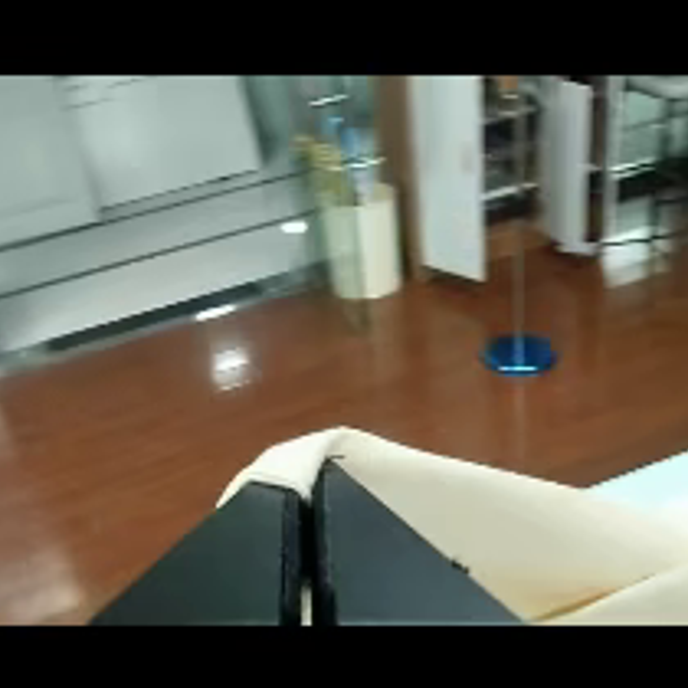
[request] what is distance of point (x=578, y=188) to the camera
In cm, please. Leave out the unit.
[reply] 304.4
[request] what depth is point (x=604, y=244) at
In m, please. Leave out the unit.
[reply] 3.180
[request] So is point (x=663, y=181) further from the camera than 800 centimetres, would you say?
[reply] no
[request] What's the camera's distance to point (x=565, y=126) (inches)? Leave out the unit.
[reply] 116.5
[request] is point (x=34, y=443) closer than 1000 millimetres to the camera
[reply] no
